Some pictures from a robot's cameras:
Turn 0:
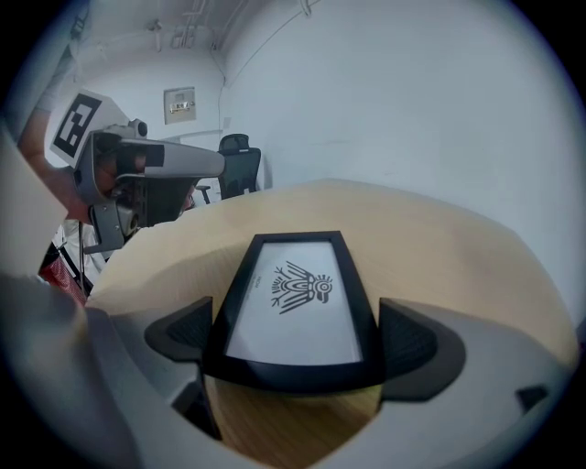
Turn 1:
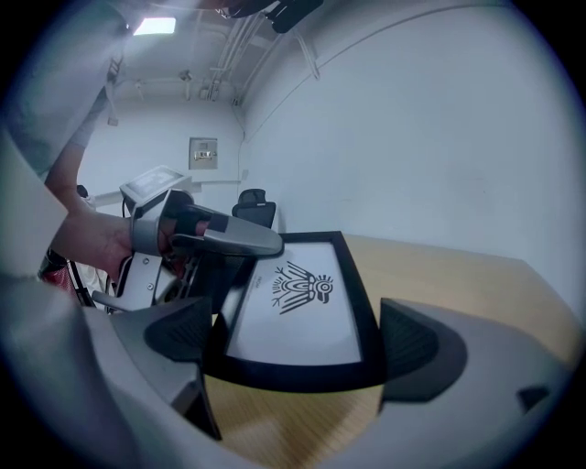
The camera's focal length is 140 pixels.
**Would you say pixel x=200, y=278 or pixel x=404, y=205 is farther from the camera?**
pixel x=404, y=205

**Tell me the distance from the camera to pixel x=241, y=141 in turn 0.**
about 93.8cm

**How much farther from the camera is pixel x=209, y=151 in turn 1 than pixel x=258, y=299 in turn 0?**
156.6cm

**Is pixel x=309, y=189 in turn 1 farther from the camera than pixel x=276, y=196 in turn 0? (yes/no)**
yes

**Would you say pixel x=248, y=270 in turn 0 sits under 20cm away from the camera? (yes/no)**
yes

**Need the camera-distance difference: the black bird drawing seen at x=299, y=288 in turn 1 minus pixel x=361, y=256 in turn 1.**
about -41.4cm

